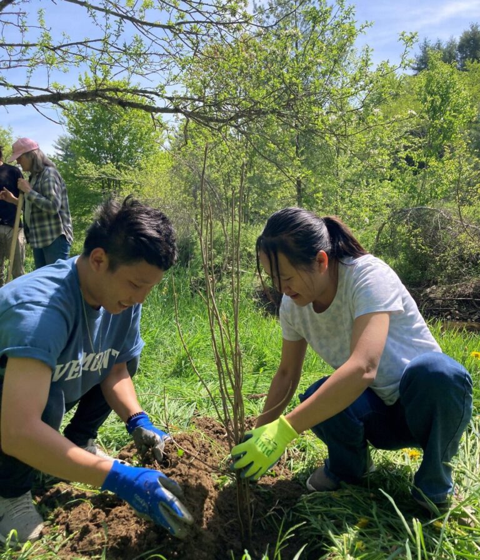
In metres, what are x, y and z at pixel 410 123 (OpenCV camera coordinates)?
(3.24, -2.97, 8.65)

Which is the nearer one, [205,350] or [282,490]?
[282,490]

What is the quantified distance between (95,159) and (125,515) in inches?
738

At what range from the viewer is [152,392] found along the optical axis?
8.61 ft

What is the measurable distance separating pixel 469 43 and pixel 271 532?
42931 mm

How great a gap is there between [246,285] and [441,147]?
9.80 m

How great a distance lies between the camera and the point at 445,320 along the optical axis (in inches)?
256

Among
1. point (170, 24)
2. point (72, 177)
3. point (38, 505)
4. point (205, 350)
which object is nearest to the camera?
point (38, 505)

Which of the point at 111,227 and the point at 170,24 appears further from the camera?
the point at 170,24

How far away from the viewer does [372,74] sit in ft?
18.5

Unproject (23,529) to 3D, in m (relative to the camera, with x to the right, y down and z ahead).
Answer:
(-0.75, 0.87, 1.59)

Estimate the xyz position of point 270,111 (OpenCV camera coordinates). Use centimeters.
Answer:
(34, -183, 494)

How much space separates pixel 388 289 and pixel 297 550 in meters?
0.98

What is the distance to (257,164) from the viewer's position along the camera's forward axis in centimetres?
630

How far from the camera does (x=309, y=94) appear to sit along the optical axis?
5.09m

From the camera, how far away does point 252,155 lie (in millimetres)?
5824

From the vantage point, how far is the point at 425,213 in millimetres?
7770

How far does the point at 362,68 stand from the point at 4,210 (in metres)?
4.45

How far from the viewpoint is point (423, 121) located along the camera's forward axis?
9414mm

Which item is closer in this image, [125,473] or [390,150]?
[125,473]

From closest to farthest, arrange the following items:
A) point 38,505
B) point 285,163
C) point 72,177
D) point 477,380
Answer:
point 38,505, point 477,380, point 285,163, point 72,177

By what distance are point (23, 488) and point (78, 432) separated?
0.39 metres

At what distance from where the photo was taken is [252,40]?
4918mm
